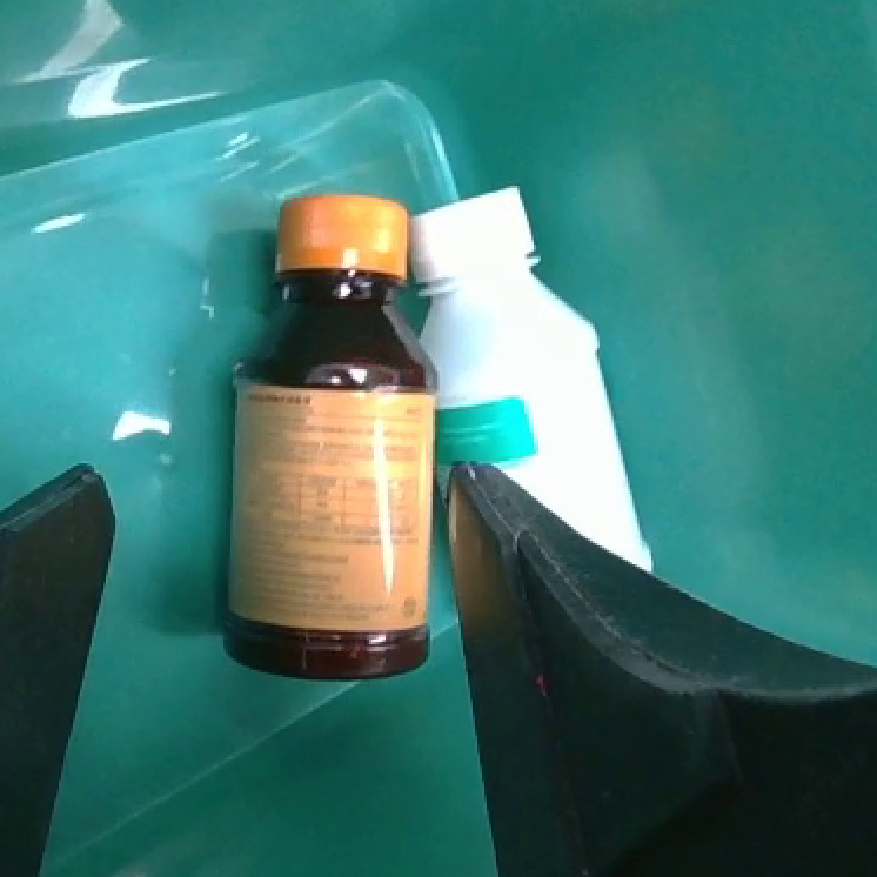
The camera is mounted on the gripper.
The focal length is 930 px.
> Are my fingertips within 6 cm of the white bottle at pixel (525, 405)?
no
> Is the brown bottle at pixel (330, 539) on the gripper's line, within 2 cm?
no
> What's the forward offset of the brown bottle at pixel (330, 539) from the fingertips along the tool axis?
10 mm
